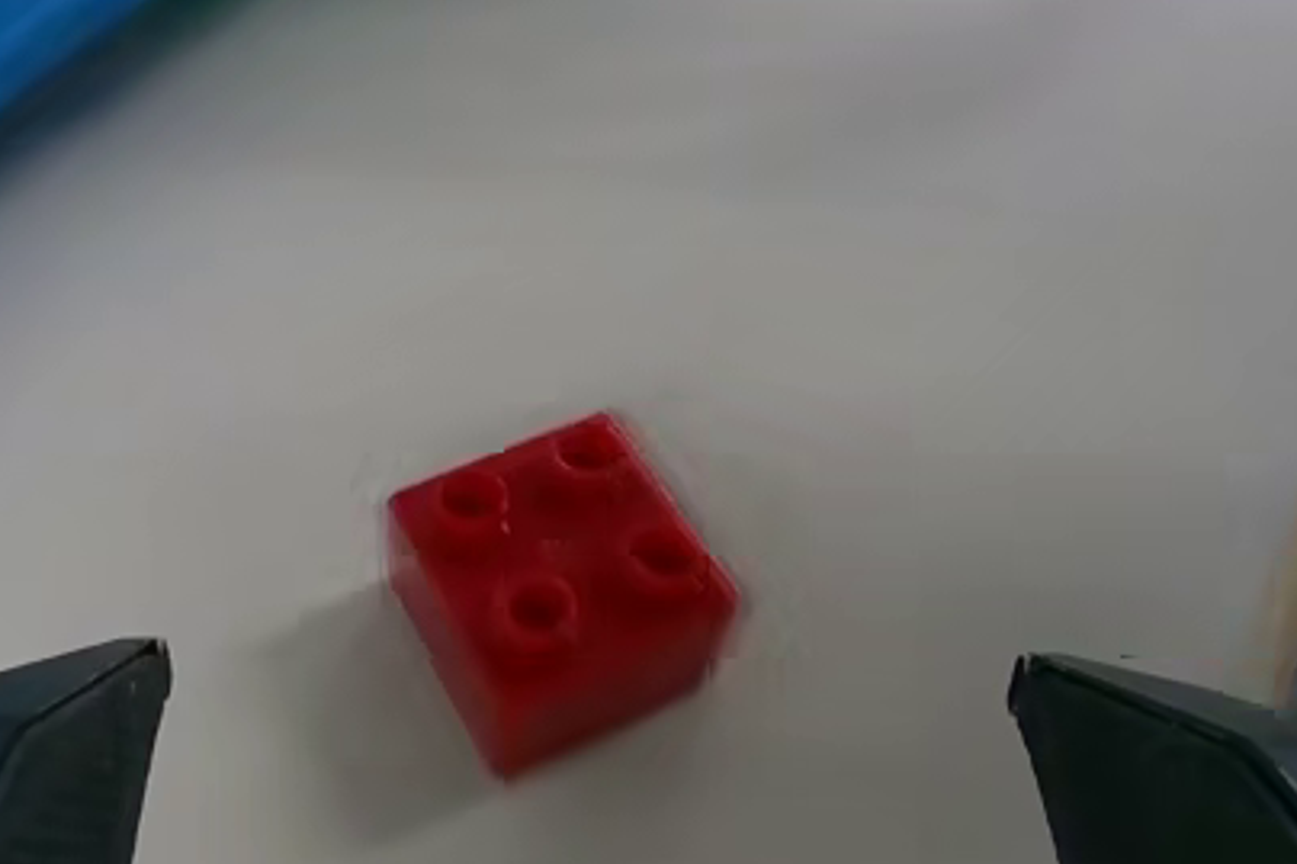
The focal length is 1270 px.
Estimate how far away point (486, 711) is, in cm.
14.1
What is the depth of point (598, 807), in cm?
14.4
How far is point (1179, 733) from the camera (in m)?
0.08
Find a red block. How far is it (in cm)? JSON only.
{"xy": [573, 605], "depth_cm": 14.0}
